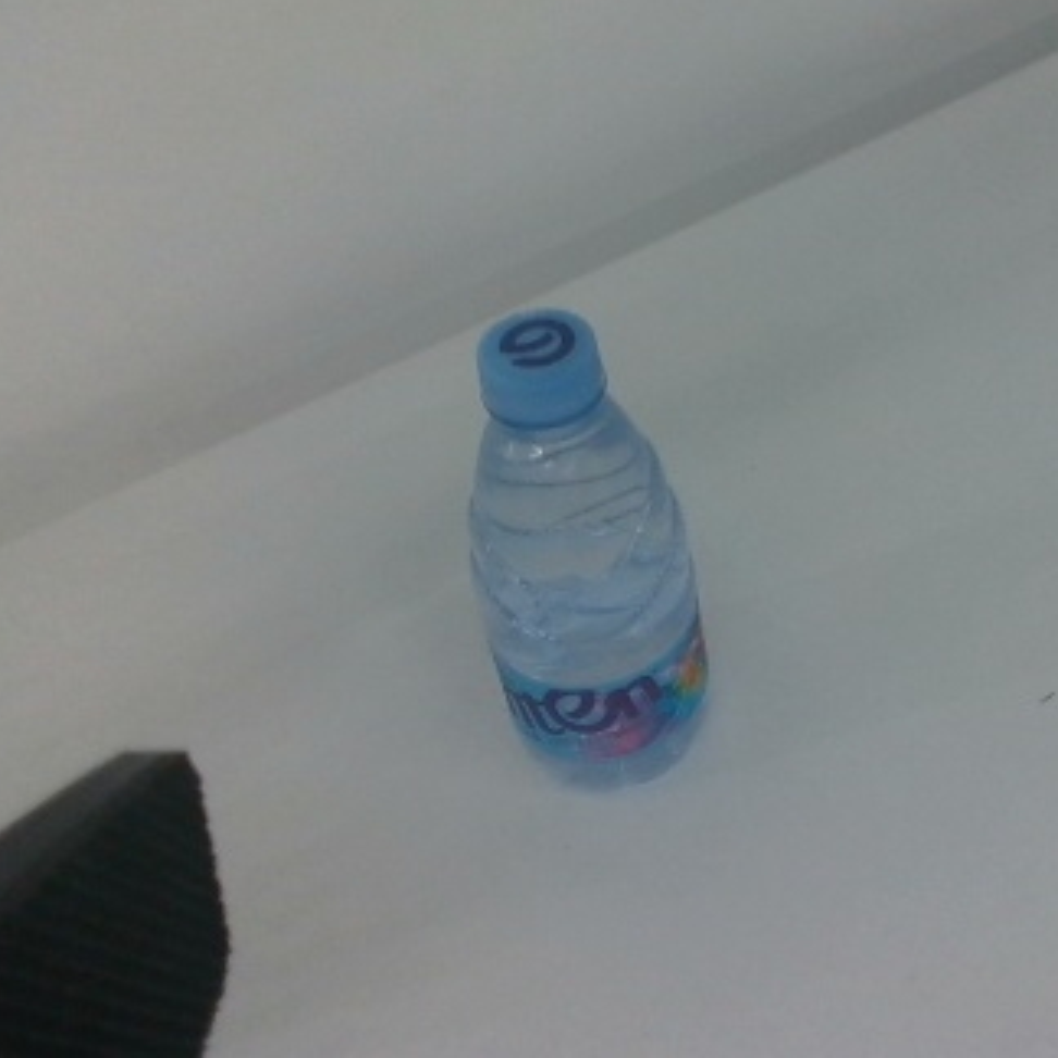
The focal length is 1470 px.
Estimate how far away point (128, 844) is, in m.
0.097
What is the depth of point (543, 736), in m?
0.453
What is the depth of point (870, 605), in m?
0.515
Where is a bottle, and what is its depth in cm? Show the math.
Location: (586, 589)
Opposite edges: (471, 569), (682, 524)
Size in pixels = sqrt((682 - 471)**2 + (569 - 524)**2) = 216 px
Actual size ~ 6.0 cm
Distance = focal length * actual size / size in pixels = 1470 * 6.0 / 216 = 40.8 cm
